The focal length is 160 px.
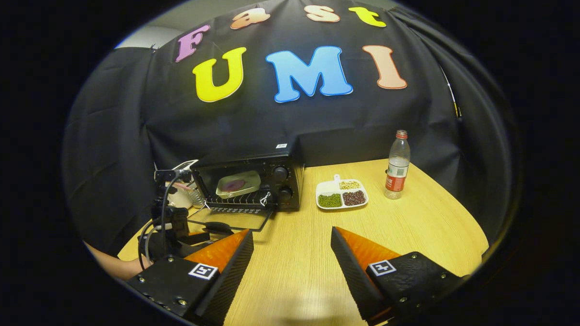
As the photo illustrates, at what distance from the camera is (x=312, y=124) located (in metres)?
0.630

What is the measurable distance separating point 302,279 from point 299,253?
0.075 meters

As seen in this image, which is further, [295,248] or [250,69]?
[250,69]

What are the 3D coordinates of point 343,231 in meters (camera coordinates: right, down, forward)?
(0.050, 0.072, 0.124)

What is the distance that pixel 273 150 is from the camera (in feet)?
1.404

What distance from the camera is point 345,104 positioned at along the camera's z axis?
1.906 feet

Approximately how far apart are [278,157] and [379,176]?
0.406 m

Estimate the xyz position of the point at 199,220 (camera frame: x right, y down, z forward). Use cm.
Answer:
(-30.5, 21.5, 41.9)

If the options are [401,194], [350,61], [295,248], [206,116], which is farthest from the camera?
[206,116]

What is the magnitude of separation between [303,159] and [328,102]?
0.300m

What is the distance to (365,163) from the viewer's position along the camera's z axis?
65.0 cm

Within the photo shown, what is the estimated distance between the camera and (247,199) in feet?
1.386

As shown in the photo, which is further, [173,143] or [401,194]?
[173,143]

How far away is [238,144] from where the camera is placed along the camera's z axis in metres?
0.707

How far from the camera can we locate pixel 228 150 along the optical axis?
534mm

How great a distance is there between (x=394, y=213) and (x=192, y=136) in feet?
3.159

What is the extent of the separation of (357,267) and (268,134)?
657 millimetres

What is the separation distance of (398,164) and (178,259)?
43.3 cm

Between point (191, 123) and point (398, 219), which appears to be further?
point (191, 123)

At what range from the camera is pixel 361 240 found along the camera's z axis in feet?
0.340

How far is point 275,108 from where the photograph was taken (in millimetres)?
624

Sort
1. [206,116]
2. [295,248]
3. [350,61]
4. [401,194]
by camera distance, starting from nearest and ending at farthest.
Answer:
[295,248] → [401,194] → [350,61] → [206,116]

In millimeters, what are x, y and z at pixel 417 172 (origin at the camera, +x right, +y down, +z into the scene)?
(530, 36, 478)
